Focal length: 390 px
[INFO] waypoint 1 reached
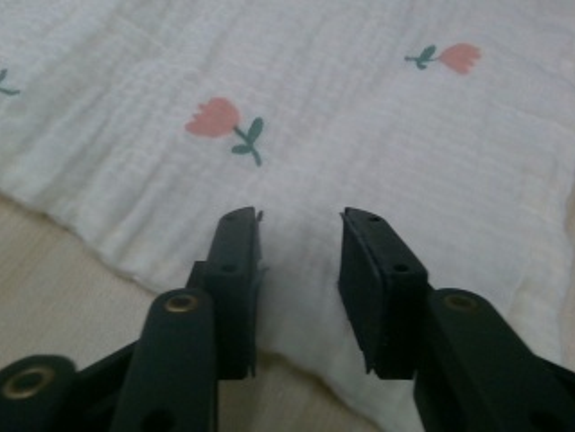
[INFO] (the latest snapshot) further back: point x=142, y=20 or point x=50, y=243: Point x=142, y=20.
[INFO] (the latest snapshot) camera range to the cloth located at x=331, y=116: 14.0 centimeters.
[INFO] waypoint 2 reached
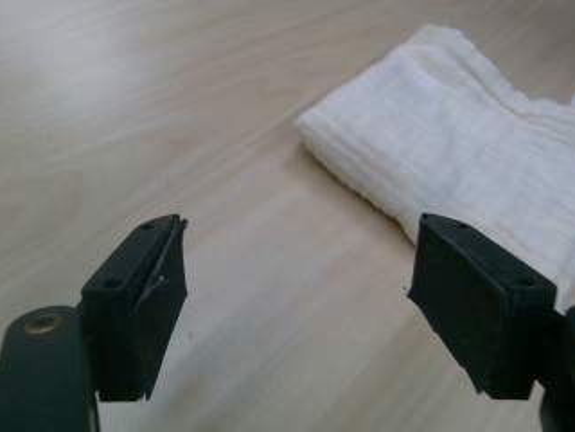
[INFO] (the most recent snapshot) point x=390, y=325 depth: 16.9 centimeters.
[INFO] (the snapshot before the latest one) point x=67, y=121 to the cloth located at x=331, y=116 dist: 9.0 centimeters.
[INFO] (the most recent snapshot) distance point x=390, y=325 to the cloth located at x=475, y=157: 9.8 centimeters.
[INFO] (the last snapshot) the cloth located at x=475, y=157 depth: 20.4 centimeters.
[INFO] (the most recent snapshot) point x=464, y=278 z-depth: 8.0 centimeters.
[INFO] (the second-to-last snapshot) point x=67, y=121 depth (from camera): 12.5 centimeters.
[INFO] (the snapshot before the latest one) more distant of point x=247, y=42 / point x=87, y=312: Point x=247, y=42.
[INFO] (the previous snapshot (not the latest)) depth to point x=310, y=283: 9.9 centimeters.
